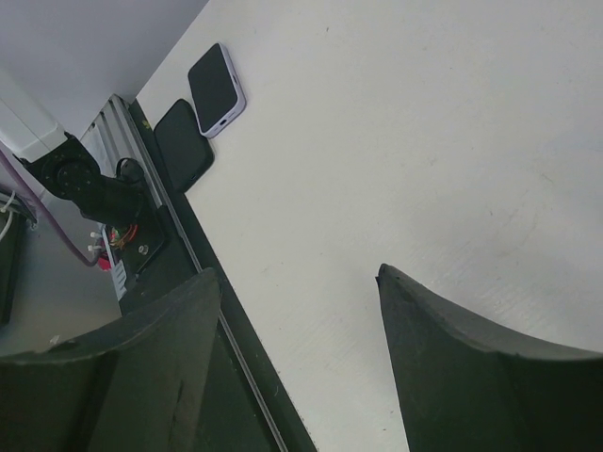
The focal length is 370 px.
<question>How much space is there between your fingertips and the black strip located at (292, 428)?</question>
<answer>I estimate 225 mm.</answer>
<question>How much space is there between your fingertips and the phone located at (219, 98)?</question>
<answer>I estimate 406 mm.</answer>
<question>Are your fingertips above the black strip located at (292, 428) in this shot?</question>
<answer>Yes.</answer>
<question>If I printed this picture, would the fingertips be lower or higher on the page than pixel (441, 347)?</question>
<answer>The fingertips are higher in the picture.</answer>
